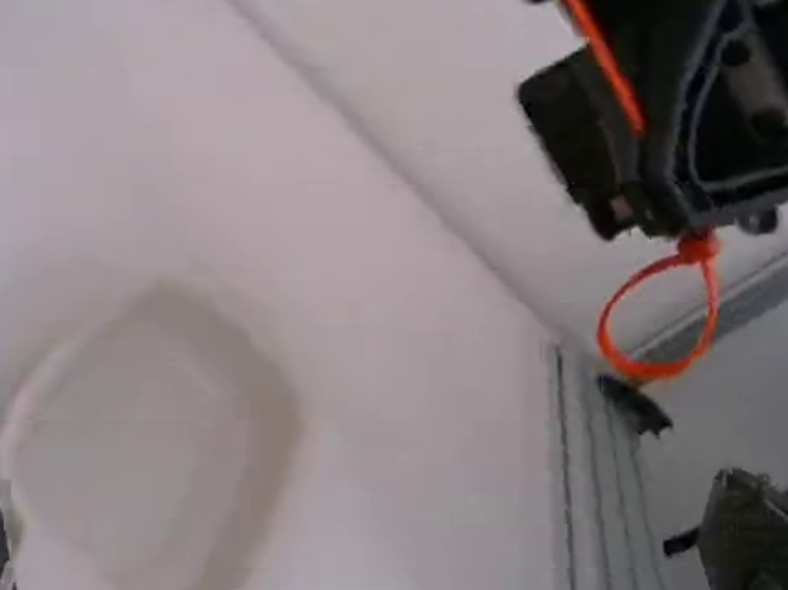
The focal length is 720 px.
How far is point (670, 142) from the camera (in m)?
0.175
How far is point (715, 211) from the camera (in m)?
0.181
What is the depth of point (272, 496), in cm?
39.8
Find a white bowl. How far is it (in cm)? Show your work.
Pixel: (154, 465)
Edge pixels: (26, 385), (256, 561)
Apparent size = √((256 - 26)² + (561 - 385)²) = 290 px
True size ≈ 14.2 cm
Distance from the camera = focal length × true size / apparent size = 720 × 14.2 / 290 = 35.3 cm
